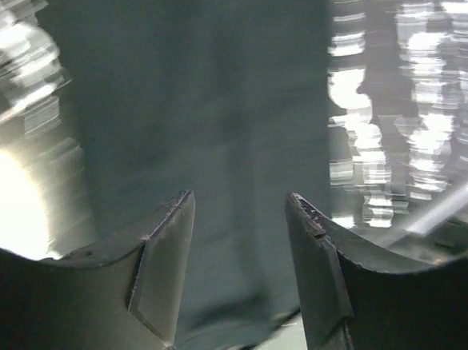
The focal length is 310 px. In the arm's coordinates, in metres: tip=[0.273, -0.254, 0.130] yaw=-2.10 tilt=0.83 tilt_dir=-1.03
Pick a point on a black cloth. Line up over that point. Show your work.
Black cloth: pixel (197, 64)
Going straight down, the gripper lands at: (170, 162)
Offset right in the image: about 0.022 m
Offset up in the image: about 0.079 m
Image right, in the arm's axes = (cos(yaw), sin(yaw)) = (cos(-2.10), sin(-2.10)) = (-0.505, -0.863)
Image up, in the arm's axes = (-sin(yaw), cos(yaw)) = (0.863, -0.505)
Move = offset right * image right + offset up * image up = 0.022 * (-0.505, -0.863) + 0.079 * (0.863, -0.505) = (0.057, -0.059) m
Goal = tip + move = (0.273, -0.254) + (0.057, -0.059) = (0.330, -0.313) m
Length of the move = sqrt(0.057^2 + (-0.059)^2) = 0.082 m
Lined up already (within 0.02 m)? 0.082 >= 0.02, so no
